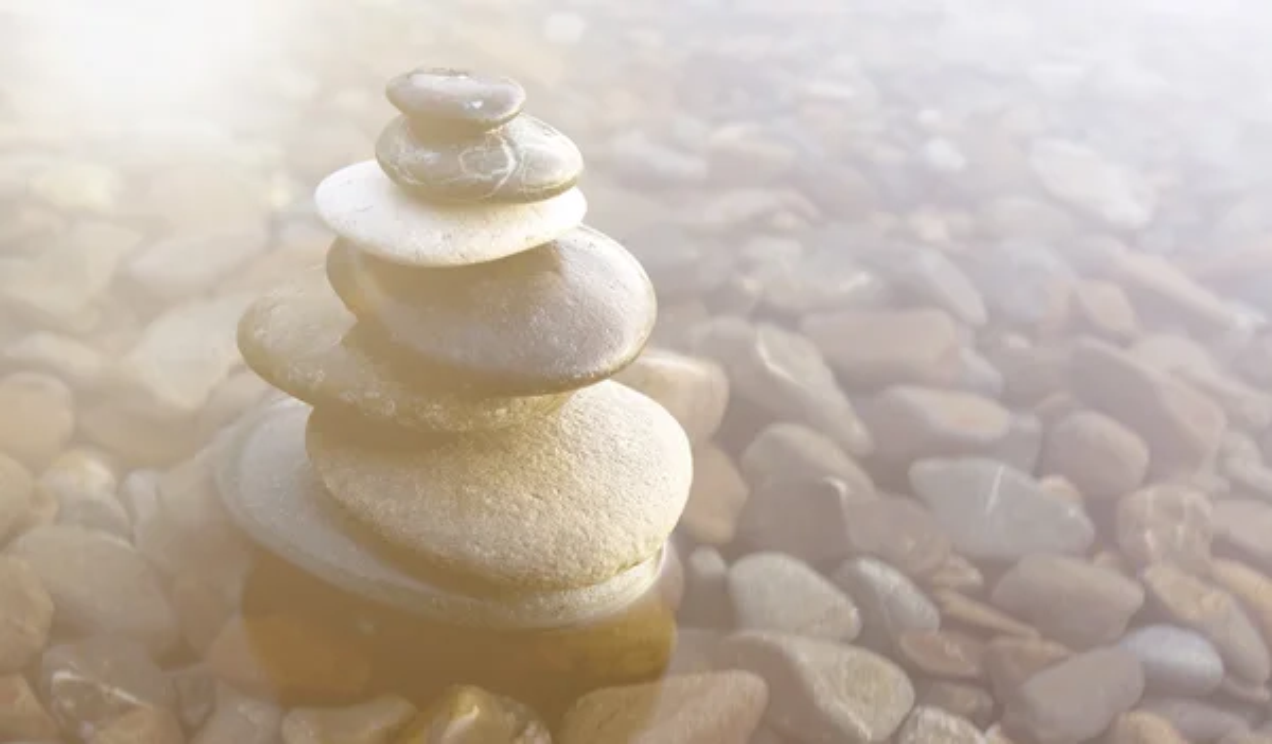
> Looking at the balanced stone tower, how wide is it? In cm, please. Number only.
13.8
> Measure the straight-line distance from the golden toned stone at (518, 488) to the oval white stone at (437, 223). In cm, please. Number only.
9.1
> From the image, estimate how long the golden toned stone at (518, 488) really is. In cm, please. Number only.
11.7
> Give the depth of the wet pebble at (999, 509) relative to the camera. In cm, please. Number only.
63.3
